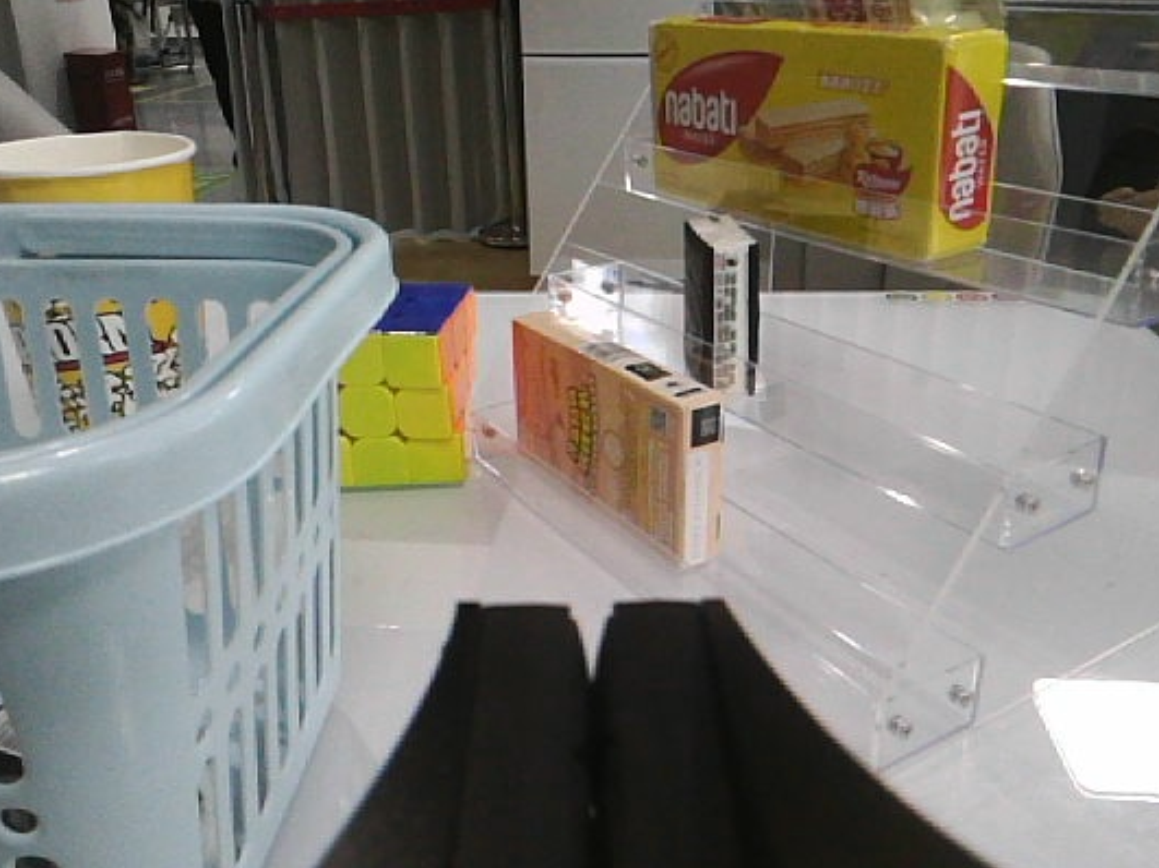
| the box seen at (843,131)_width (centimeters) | 8.9 |
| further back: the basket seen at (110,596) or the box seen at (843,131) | box |
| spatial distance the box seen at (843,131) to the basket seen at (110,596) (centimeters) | 36.1 |
